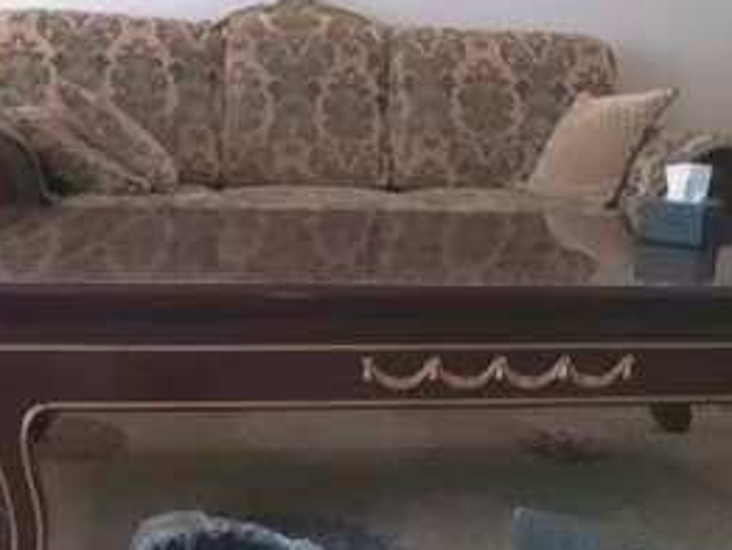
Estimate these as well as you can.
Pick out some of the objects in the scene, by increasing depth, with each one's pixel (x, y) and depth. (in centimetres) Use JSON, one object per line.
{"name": "tissue box", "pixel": [671, 223], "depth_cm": 214.7}
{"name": "beige throw pillow", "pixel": [71, 164], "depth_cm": 294.2}
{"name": "beige throw pillow", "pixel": [96, 119], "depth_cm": 298.2}
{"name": "beige throw pillow", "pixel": [590, 152], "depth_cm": 328.3}

